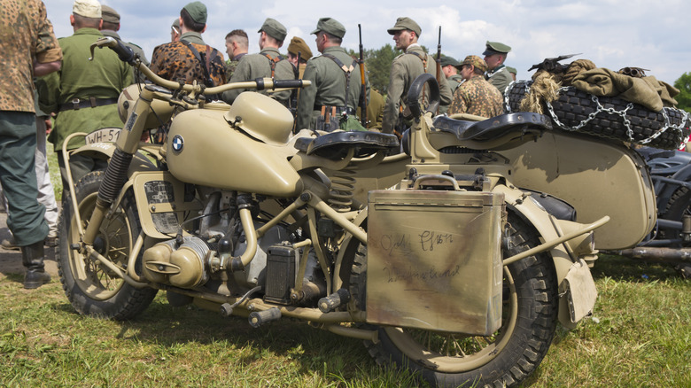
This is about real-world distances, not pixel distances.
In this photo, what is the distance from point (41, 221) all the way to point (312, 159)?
2.60 m

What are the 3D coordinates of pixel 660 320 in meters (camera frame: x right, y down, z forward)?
(1.87, 0.75, 3.63)

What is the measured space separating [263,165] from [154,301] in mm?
1677

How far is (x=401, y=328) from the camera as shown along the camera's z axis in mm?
2828

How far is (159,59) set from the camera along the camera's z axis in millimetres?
5016

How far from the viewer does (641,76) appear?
11.6 ft

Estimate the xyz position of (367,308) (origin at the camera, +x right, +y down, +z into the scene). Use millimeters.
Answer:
(88, 467, 2496)

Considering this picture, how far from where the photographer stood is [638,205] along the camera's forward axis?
11.8 ft

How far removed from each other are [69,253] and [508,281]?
107 inches

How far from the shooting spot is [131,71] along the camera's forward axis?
5.32m

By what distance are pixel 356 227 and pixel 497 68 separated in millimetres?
5324

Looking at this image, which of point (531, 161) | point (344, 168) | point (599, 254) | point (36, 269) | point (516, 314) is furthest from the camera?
point (599, 254)

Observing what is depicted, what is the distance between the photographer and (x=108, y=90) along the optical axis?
16.9ft

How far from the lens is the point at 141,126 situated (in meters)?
3.42

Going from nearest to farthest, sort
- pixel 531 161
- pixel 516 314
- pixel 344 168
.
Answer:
pixel 516 314 < pixel 344 168 < pixel 531 161

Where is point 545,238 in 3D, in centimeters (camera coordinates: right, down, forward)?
(83, 19, 254)

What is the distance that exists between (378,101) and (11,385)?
639 cm

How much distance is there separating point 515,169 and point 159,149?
2143 millimetres

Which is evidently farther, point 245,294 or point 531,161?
point 531,161

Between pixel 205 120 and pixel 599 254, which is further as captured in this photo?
pixel 599 254

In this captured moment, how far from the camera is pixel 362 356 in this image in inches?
121

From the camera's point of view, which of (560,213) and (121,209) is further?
(121,209)

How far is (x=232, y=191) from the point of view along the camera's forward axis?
3.22m
